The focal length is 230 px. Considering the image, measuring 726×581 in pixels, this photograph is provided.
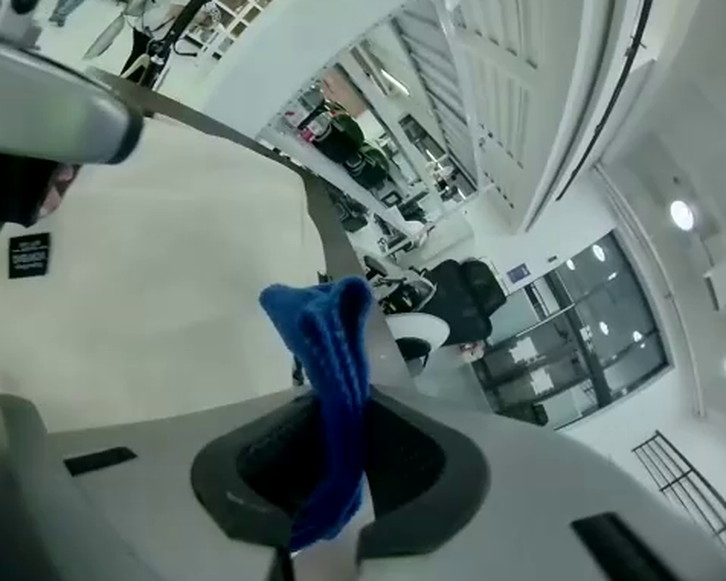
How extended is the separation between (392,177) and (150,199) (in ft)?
5.661

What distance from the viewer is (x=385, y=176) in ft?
5.112

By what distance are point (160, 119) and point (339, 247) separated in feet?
1.806

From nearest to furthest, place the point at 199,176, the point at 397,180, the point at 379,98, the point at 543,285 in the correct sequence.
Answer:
the point at 199,176
the point at 379,98
the point at 397,180
the point at 543,285

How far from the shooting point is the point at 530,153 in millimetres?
2424

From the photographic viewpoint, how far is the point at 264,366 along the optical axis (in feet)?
0.550

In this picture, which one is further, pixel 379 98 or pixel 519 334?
pixel 519 334

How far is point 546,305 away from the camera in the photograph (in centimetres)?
443.5

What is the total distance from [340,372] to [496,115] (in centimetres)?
388.0

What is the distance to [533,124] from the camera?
1.940 m

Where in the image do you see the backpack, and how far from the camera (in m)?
[156,284], 0.119 m

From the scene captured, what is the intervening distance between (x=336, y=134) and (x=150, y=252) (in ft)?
4.193

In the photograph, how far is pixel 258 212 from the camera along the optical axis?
20.2 cm

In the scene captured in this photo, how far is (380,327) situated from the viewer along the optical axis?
0.655 metres

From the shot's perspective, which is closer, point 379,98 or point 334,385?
point 334,385

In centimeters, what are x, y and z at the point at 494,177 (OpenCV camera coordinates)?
(283.4, -232.9, 420.7)

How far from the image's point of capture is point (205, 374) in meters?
0.135

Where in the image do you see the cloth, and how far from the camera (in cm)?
(333,368), 8.8 cm

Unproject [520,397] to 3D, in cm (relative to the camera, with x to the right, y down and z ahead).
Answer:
(360.9, 247.8, 454.9)
